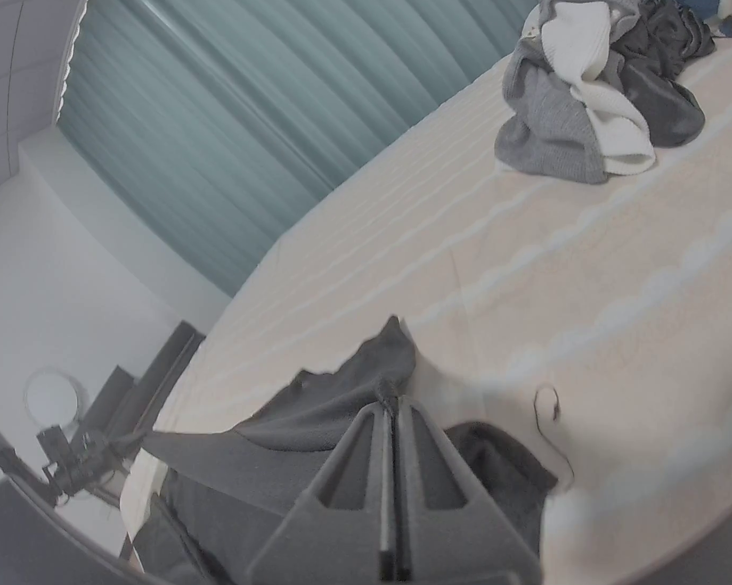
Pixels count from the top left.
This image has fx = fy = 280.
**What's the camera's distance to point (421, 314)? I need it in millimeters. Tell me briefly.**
The camera sees point (421, 314) at a depth of 230 mm.

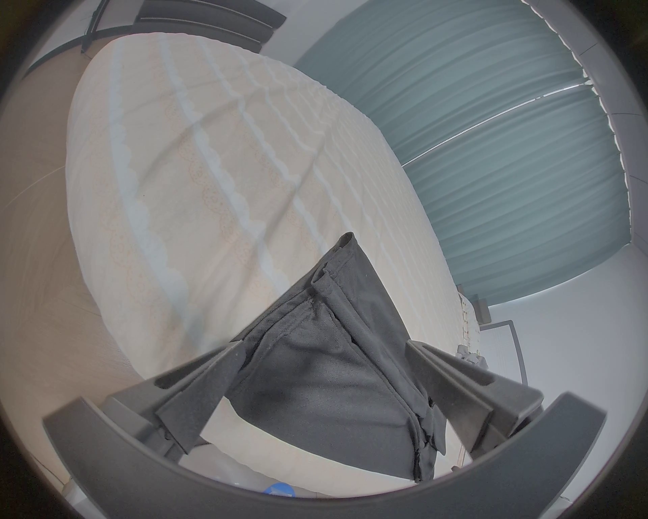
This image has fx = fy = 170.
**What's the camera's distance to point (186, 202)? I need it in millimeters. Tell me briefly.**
The camera sees point (186, 202) at a depth of 106 mm.

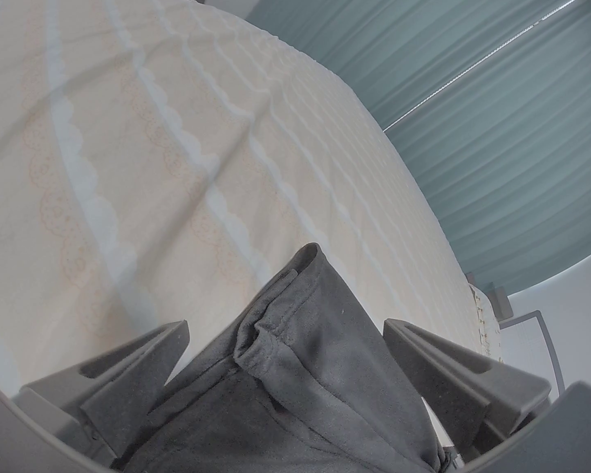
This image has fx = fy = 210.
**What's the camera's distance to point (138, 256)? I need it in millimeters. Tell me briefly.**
The camera sees point (138, 256) at a depth of 91 mm.

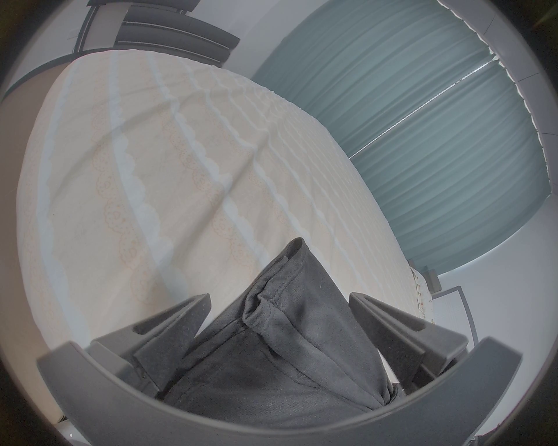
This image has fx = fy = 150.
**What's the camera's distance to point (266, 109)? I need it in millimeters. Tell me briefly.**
The camera sees point (266, 109) at a depth of 351 mm.

